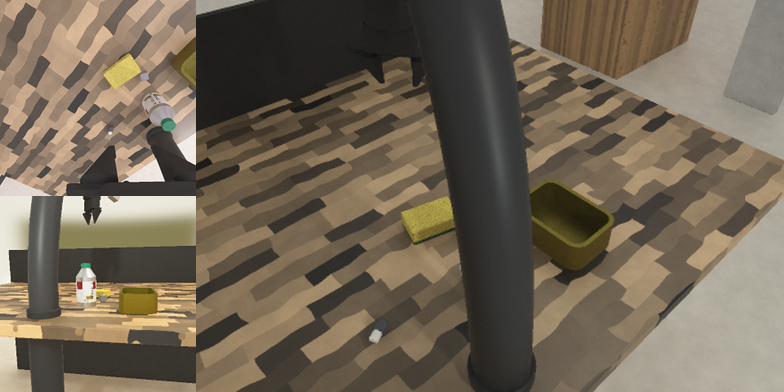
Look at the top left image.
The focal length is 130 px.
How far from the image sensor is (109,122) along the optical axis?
1.568ft

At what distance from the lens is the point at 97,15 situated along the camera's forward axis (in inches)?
12.98

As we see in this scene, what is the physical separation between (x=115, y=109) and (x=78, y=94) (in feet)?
0.439

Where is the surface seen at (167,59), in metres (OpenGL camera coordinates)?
(0.194, 0.107, -0.372)

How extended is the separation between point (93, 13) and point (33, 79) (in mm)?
252

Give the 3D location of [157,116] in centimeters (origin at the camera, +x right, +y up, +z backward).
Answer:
(14.8, -4.6, -33.2)

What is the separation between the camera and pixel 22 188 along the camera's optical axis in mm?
1867

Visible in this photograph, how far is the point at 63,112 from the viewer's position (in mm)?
464

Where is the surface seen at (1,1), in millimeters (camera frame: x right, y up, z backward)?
(-232, 232, -324)

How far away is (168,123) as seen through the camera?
12.12 inches

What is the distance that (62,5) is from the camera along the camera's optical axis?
324mm

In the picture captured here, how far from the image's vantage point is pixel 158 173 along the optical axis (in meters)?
1.634

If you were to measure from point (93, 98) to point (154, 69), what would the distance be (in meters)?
0.202

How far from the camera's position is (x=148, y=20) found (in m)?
0.331

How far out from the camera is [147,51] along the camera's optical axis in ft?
1.197
